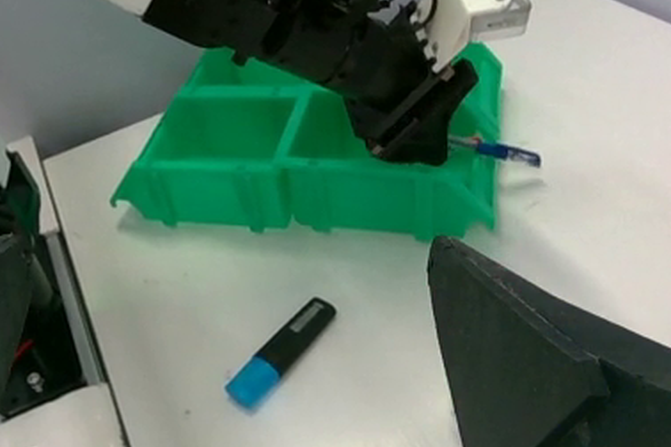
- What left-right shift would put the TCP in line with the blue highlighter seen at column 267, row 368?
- 1.5 centimetres right
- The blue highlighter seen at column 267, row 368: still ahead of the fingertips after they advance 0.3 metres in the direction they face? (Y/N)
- N
